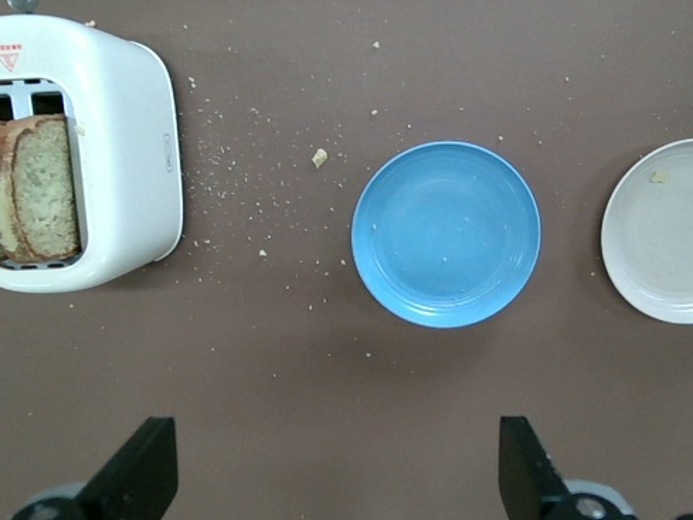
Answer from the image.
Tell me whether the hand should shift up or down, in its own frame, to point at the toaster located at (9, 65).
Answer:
up
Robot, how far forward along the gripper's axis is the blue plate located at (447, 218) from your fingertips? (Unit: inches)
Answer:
16.8
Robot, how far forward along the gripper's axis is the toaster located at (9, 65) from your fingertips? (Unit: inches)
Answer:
10.6
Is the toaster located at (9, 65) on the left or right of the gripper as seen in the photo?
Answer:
left
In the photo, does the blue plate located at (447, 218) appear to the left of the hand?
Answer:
No
